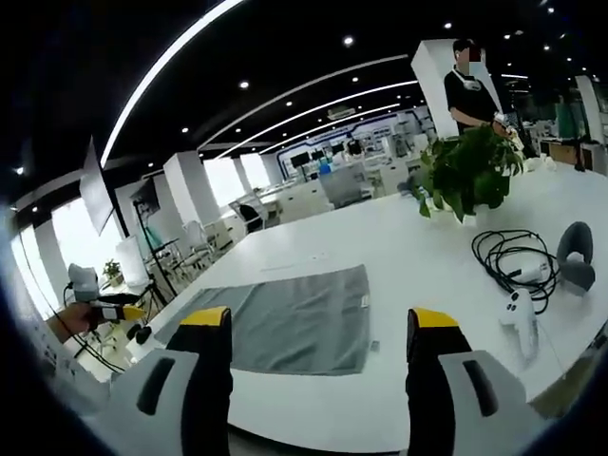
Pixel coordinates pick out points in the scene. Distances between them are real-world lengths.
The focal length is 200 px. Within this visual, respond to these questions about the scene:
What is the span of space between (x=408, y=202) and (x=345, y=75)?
415.6 centimetres

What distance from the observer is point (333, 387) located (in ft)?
0.780

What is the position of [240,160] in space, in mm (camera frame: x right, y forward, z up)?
(-2281, 5760, 1901)

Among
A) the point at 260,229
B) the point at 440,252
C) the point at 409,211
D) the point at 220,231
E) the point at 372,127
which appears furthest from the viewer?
the point at 372,127

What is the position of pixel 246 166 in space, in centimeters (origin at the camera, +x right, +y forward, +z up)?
(-200.8, 558.2, 161.7)

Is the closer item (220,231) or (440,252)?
(440,252)

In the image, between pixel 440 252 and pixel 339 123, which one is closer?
pixel 440 252

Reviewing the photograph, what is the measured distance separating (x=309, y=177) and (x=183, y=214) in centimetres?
373.0

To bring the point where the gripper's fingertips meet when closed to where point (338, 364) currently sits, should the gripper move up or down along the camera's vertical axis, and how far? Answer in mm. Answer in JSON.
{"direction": "down", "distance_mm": 191}

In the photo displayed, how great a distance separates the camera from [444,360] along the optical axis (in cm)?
5.1

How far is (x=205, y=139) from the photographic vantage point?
423.0 cm

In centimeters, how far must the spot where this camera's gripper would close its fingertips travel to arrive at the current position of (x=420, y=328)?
6.4

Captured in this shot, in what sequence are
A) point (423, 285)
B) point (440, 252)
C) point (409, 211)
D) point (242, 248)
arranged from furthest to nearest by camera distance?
point (242, 248) → point (409, 211) → point (440, 252) → point (423, 285)

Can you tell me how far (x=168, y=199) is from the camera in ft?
14.226

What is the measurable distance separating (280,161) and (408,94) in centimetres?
476.9

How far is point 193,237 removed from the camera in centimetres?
318.6

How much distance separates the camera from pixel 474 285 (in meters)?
0.305

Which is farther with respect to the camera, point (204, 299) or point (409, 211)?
point (409, 211)

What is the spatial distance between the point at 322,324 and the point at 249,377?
196 mm

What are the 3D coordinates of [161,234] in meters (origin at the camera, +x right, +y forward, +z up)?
(-3.774, 3.931, -0.321)

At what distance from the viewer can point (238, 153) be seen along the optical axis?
5.738 meters

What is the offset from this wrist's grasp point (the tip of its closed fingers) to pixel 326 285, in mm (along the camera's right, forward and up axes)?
(21, 403, -120)

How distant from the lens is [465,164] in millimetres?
395

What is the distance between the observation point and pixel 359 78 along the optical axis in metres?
3.814

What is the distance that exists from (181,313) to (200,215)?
419.5 centimetres

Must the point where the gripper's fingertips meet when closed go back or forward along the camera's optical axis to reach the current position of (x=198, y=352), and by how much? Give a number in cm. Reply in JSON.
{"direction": "back", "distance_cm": 7.2}

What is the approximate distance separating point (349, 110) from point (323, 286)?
19.279ft
